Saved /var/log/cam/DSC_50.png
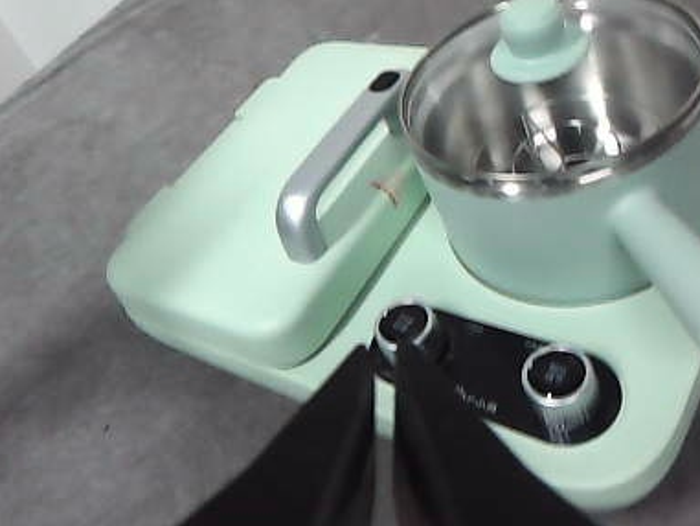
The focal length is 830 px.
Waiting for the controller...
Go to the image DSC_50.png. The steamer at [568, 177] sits 262 mm from the gripper's fingertips.
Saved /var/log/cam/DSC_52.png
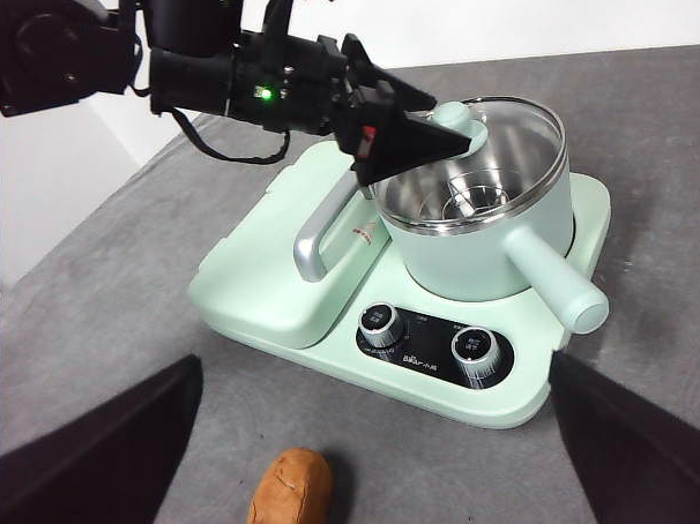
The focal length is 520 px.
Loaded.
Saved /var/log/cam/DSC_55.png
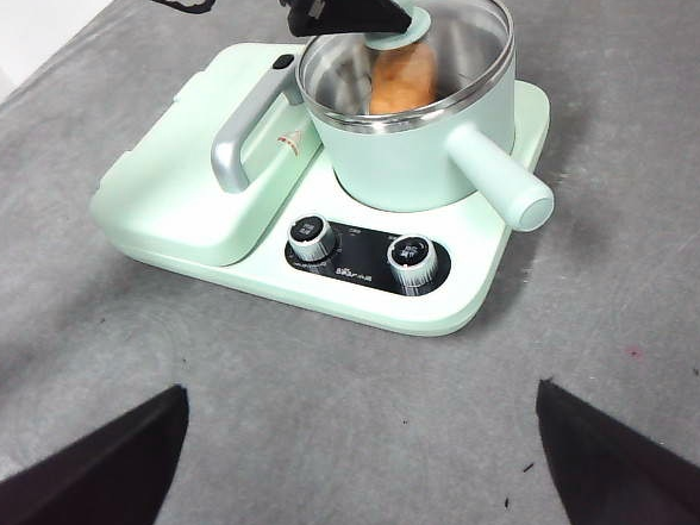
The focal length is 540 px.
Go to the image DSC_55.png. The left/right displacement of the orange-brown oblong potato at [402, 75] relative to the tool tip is 28 mm to the right.
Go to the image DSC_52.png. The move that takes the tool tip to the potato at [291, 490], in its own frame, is 60 mm to the left, 226 mm down and 180 mm forward.
